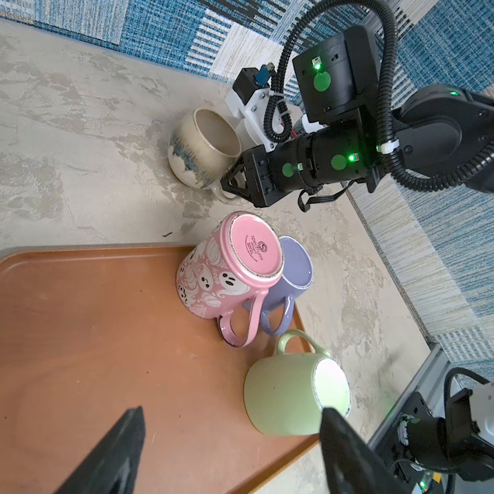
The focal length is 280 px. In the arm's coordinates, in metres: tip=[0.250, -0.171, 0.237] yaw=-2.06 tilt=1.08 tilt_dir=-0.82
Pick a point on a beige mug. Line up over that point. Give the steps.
Beige mug: pixel (204, 150)
Going straight down, the gripper lands at: (104, 407)
Offset right in the picture ≈ 0.054 m
Offset up in the picture ≈ 0.277 m
Picture right, in the arm's axes = (cos(yaw), sin(yaw)) = (cos(-2.06), sin(-2.06)) = (-0.470, -0.883)
Picture up, in the arm's axes = (-sin(yaw), cos(yaw)) = (0.883, -0.470)
Move = offset right × picture right + offset up × picture up = 0.054 × (-0.470, -0.883) + 0.277 × (0.883, -0.470) = (0.219, -0.178) m
Goal = tip + move = (0.250, -0.171) + (0.219, -0.178) = (0.469, -0.349) m
Distance to move = √(0.219² + (-0.178)²) = 0.282 m
Lined up to begin with (within 0.02 m)? 0.282 ≥ 0.02, so no
